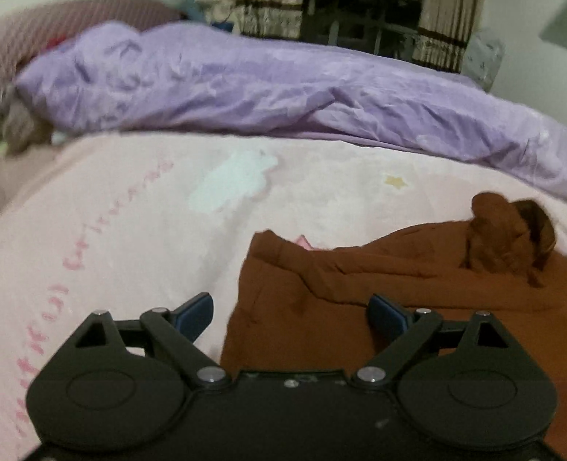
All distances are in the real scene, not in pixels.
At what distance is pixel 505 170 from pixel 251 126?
19.58 inches

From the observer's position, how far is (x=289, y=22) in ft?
5.641

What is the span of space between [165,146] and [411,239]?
370 mm

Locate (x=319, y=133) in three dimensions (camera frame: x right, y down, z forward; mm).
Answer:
(59, -160, 429)

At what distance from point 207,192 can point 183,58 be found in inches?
19.69

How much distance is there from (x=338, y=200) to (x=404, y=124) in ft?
0.800

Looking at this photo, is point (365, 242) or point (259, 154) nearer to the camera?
point (365, 242)

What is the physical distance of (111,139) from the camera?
41.6 centimetres

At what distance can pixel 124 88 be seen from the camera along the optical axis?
48.4 cm

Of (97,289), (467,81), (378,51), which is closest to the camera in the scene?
(97,289)

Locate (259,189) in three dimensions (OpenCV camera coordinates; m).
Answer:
(-0.028, -0.047, 0.314)

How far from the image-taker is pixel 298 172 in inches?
13.56

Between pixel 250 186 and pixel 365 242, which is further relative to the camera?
pixel 250 186

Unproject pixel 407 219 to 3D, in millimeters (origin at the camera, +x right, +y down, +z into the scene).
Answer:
(140, -12, 289)

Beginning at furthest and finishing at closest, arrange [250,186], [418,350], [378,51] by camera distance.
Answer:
1. [378,51]
2. [250,186]
3. [418,350]

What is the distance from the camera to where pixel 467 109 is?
17.90 inches

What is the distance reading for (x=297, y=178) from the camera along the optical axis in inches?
13.13

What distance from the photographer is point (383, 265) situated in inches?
7.43

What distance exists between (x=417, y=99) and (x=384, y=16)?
2.942m

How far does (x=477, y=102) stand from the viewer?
0.505 metres

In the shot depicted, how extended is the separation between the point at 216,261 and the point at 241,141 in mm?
234

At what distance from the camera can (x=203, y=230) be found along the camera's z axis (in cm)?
26.2
